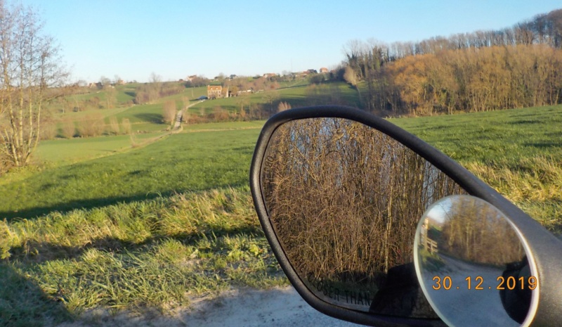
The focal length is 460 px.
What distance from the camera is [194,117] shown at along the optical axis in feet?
206

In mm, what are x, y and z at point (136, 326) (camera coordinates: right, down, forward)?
(-1059, 1196, 3395)

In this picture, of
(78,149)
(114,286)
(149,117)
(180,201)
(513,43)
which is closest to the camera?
(114,286)

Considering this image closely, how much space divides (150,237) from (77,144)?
2021 inches

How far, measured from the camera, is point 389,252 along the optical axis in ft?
5.42

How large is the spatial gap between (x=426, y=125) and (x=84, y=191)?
1826 centimetres

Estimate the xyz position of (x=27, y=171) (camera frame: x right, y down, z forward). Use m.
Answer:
(-18.32, 0.56, 33.47)

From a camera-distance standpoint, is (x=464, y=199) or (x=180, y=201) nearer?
(x=464, y=199)

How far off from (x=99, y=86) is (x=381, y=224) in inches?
3188

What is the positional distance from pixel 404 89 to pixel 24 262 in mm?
16329

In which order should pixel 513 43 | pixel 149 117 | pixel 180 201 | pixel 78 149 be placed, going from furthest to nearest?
pixel 149 117 > pixel 78 149 > pixel 513 43 > pixel 180 201

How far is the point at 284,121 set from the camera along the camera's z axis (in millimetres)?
2051

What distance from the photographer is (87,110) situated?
6419 cm

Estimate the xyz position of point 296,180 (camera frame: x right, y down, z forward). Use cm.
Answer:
(7, 8, 214)

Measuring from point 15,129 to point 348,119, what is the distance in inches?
1398

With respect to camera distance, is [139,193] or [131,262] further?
[139,193]

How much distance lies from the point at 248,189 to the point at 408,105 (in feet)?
43.8

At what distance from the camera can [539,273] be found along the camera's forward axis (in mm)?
1173

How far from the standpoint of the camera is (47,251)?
229 inches

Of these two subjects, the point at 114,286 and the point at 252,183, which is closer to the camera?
the point at 252,183

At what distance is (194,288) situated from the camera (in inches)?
152

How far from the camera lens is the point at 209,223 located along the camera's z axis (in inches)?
226

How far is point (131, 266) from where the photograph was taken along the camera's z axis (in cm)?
424
